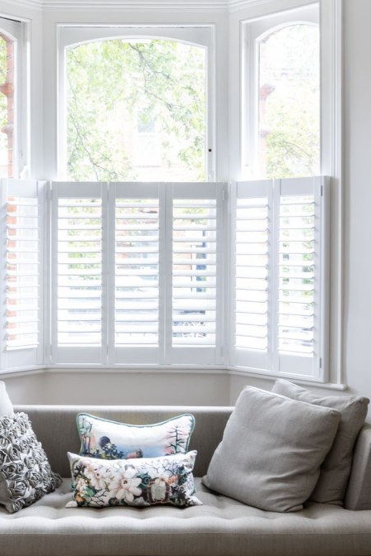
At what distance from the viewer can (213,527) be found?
3.15 metres

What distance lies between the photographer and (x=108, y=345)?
4.49 metres

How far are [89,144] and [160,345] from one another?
3.96 feet

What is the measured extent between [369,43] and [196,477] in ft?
7.40

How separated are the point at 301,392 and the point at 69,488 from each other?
3.84 feet

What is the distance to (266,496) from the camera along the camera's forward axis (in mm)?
3410

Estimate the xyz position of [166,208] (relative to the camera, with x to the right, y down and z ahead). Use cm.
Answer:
(-11, -39, 450)

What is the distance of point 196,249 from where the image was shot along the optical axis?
14.7 feet

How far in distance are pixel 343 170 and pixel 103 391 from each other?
1767 mm

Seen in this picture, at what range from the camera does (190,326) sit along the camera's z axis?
4.51 meters

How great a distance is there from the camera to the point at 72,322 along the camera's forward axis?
4.48 metres

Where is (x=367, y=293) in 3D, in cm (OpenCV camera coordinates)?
(88, 7, 397)

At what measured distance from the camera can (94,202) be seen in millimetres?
4484

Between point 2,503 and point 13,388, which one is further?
point 13,388

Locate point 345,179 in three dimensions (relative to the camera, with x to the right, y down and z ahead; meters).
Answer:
(0.79, -0.49, 4.09)

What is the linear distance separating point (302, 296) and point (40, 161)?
1635mm

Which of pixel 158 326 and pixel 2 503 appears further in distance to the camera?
pixel 158 326

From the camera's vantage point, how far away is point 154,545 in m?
3.11

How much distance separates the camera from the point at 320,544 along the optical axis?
314 cm

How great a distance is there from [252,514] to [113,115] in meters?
2.37

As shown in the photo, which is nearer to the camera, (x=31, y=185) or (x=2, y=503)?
(x=2, y=503)
